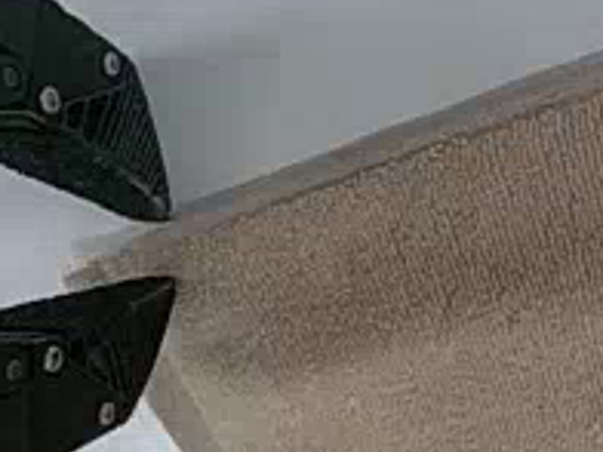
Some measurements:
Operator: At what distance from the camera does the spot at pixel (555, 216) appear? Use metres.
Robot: Depth: 0.173 metres.
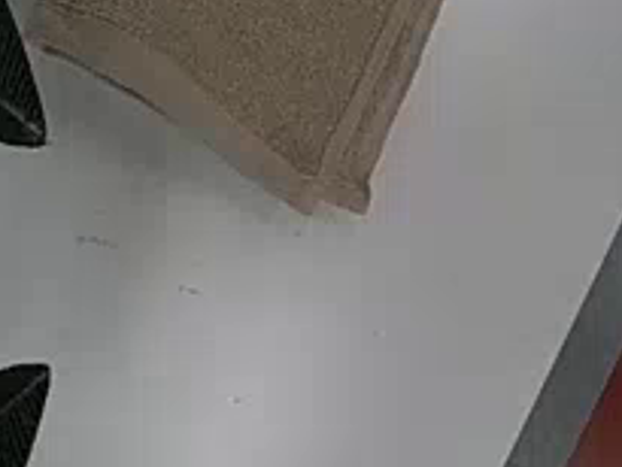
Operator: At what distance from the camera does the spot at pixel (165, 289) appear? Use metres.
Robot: Depth: 0.286 metres.
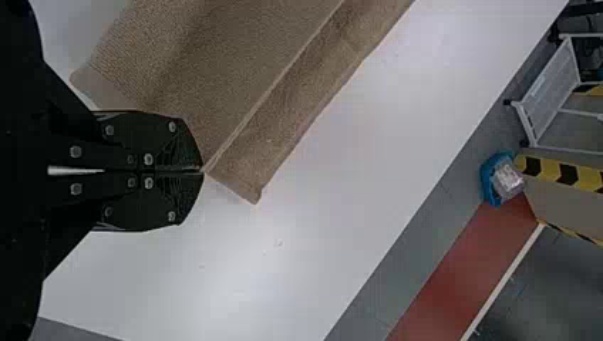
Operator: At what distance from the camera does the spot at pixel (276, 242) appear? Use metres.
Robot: Depth: 0.345 metres.
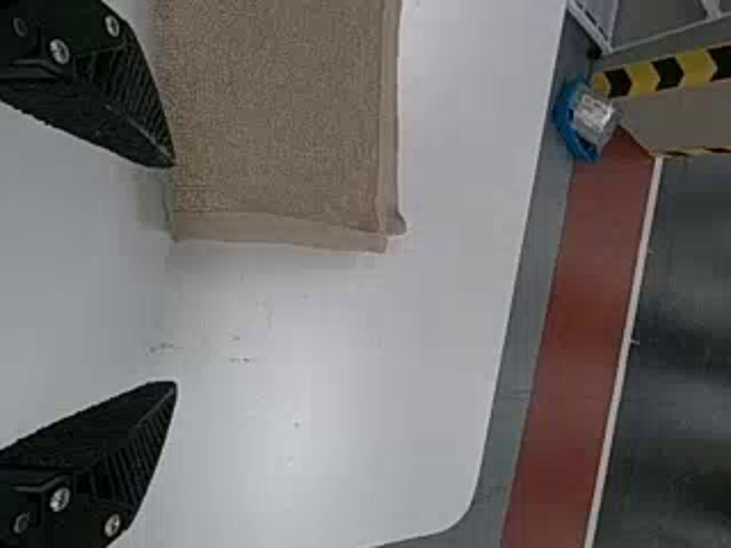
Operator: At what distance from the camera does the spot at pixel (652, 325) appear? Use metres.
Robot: Depth: 2.872 metres.
